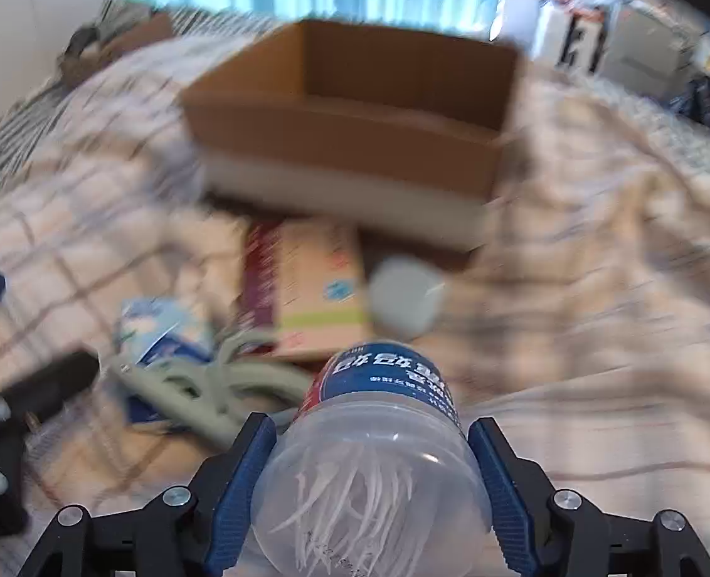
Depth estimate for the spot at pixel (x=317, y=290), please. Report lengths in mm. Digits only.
229
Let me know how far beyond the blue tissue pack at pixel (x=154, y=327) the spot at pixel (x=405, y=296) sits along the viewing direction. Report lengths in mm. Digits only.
50
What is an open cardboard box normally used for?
It is normally used for storing or carrying things.
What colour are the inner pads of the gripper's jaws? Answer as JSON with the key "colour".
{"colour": "blue"}
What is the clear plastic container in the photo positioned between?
It is between the two jaws of the gripper.
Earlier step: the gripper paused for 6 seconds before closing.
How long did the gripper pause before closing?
6 seconds
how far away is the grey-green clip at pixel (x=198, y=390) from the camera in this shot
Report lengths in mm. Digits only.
176
